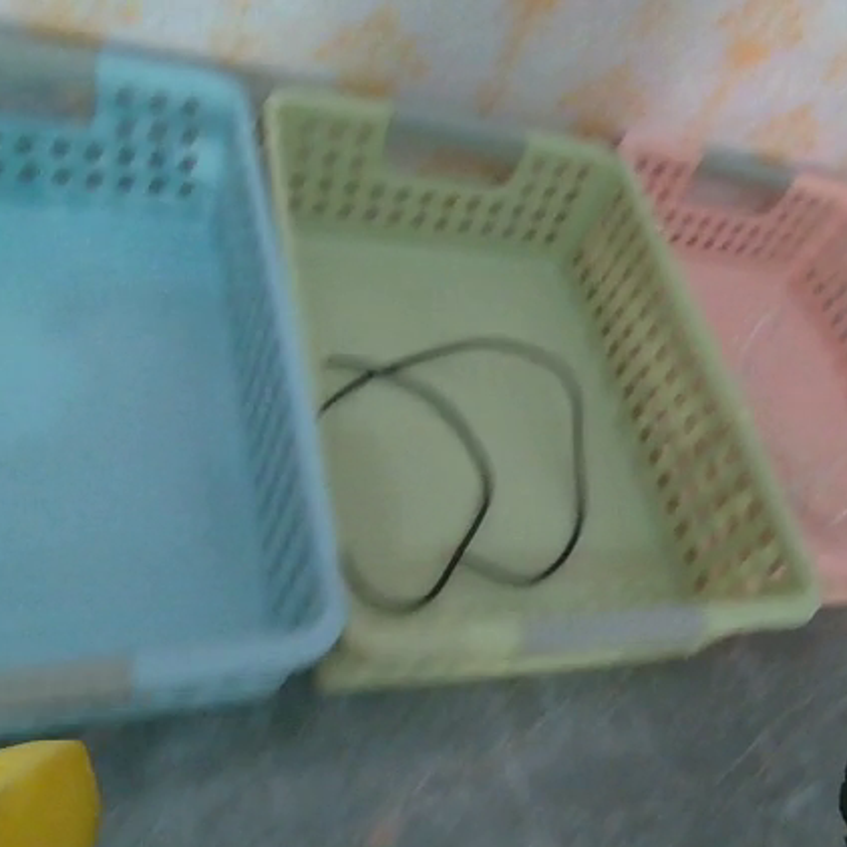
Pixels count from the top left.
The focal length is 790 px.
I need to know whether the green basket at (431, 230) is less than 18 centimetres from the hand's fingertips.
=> no
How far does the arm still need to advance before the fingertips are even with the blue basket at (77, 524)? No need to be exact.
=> roughly 21 centimetres
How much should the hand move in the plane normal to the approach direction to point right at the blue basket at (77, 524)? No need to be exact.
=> left by 16 centimetres and down by 8 centimetres
